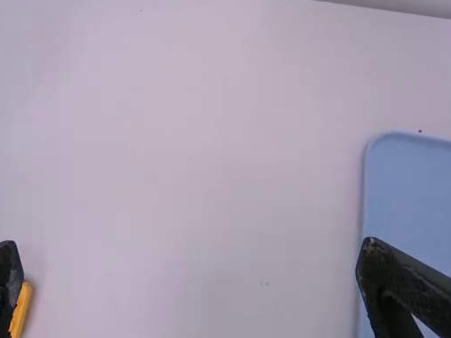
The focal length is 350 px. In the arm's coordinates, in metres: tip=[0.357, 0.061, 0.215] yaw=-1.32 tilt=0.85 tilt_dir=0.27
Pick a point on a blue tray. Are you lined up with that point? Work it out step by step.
Blue tray: at (417, 174)
Where the gripper would land, going straight down: (198, 271)
Offset right in the image ≈ 0.227 m
Offset up in the image ≈ 0.091 m
Image right, in the arm's axes = (cos(yaw), sin(yaw)) = (cos(-1.32), sin(-1.32)) = (0.248, -0.969)
Image up, in the arm's axes = (-sin(yaw), cos(yaw)) = (0.969, 0.248)
Move = offset right · image right + offset up · image up = 0.227 · (0.248, -0.969) + 0.091 · (0.969, 0.248) = (0.144, -0.197) m
Target = tip + move = (0.357, 0.061) + (0.144, -0.197) = (0.501, -0.136) m
Length of the move = √(0.144² + (-0.197)²) = 0.244 m
Lined up (within 0.02 m)? 0.244 ≥ 0.02, so no
